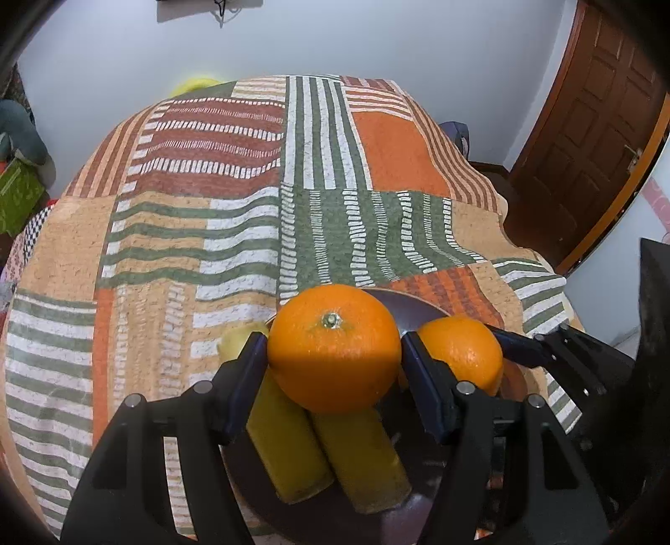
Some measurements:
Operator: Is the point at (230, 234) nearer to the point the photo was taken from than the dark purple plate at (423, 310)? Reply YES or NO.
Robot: NO
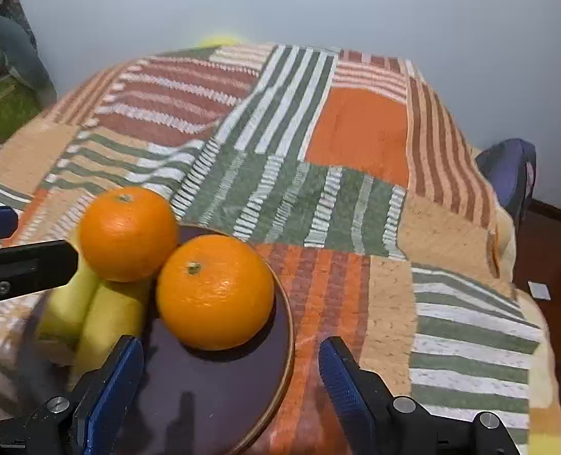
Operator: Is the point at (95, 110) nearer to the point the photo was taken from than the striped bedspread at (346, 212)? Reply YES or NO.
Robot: NO
